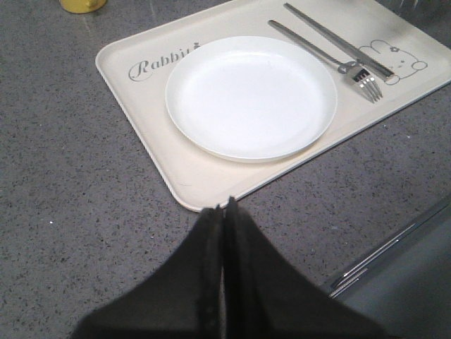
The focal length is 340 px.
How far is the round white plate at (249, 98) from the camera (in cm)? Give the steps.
Real span ≈ 18.2 cm
Opposite edges: (165, 98), (336, 98)
Span in pixels = 336 - 165 = 171 px
Distance from the camera = focal length × real span / span in pixels = 340 × 18.2 / 171 = 36.2 cm
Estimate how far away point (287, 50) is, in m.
0.416
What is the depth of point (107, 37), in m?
0.462
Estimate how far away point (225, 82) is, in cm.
40.2
